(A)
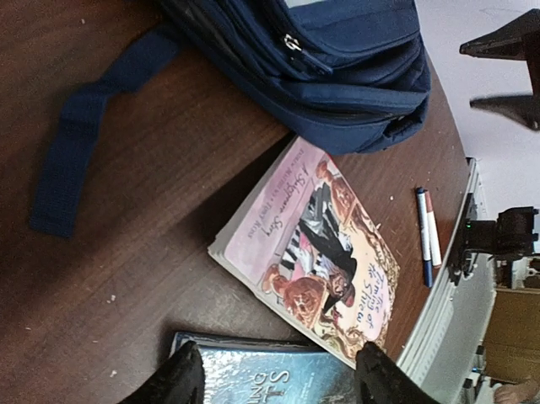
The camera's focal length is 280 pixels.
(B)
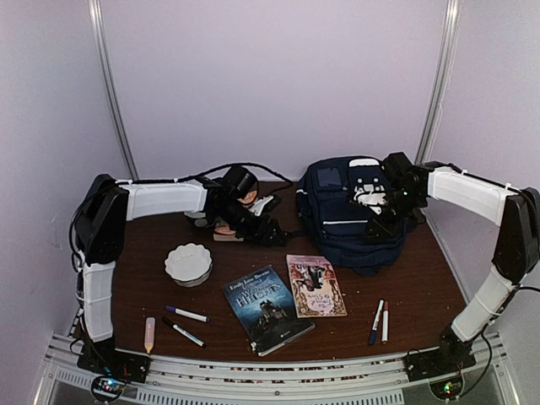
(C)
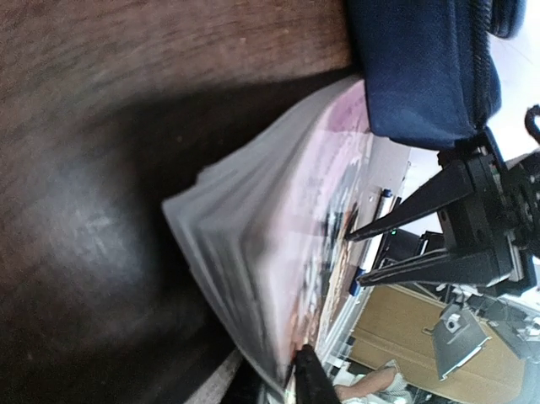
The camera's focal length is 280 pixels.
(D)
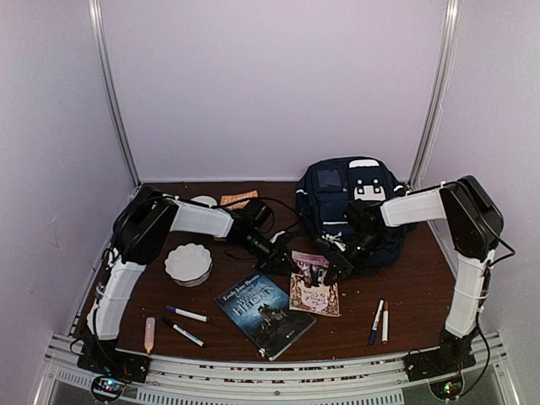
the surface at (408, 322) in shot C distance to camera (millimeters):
2504
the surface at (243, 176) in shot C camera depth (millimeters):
57
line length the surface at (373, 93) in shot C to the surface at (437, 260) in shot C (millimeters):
96
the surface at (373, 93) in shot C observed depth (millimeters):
108
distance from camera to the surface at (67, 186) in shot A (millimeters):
118
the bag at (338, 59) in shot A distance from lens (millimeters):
172
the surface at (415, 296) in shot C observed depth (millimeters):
2629
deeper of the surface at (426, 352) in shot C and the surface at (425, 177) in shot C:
surface at (426, 352) in shot C
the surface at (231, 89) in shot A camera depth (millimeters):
184
